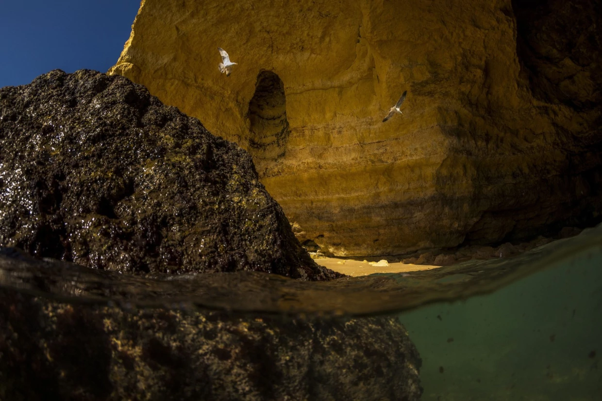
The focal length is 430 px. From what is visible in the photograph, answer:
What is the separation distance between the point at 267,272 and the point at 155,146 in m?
1.34

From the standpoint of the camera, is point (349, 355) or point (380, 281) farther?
point (380, 281)

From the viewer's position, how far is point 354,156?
306 inches

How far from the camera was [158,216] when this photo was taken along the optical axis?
2965 mm

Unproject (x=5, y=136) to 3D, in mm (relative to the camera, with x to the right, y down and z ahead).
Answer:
(-2225, -486, 3254)

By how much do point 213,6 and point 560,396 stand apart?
26.1 feet

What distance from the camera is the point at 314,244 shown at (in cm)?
821

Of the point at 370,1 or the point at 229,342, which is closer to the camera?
the point at 229,342

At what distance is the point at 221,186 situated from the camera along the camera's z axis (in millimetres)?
3293

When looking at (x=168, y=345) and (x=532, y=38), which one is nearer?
(x=168, y=345)

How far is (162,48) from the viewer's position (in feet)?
28.1

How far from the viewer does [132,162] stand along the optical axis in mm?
3205

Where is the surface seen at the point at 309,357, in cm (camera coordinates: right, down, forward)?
(6, 109, 300)

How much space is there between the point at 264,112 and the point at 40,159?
6.48 m

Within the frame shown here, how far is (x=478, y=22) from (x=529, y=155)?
236 cm

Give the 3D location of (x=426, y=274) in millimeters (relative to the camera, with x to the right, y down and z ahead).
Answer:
(1304, 764, 4480)

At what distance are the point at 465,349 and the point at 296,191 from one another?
4.59m

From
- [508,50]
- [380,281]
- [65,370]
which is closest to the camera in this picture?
[65,370]

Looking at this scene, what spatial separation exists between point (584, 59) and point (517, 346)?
5.81 metres

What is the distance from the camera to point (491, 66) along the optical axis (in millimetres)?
7301

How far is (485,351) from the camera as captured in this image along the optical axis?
4.39 meters

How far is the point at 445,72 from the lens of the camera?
23.8 feet

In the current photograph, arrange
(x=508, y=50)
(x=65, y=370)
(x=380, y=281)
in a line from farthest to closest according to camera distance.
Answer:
(x=508, y=50) > (x=380, y=281) > (x=65, y=370)
